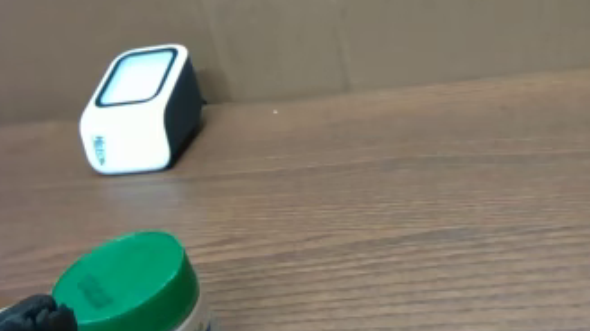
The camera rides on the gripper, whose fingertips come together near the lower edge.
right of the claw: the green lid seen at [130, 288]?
no
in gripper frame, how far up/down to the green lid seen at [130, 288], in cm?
11.9 cm down
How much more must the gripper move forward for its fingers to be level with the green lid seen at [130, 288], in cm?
about 14.5 cm
